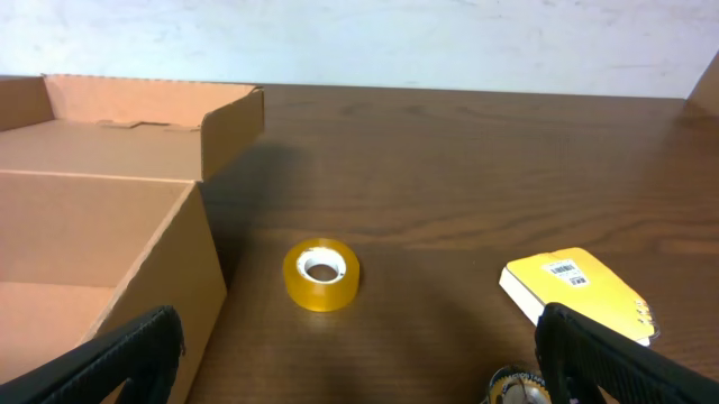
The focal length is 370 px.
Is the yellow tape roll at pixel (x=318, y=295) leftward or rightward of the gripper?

left

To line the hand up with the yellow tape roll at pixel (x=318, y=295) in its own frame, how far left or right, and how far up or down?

1.0 in left / 3.6 in down

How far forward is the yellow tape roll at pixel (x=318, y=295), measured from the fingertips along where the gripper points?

~5.0 in

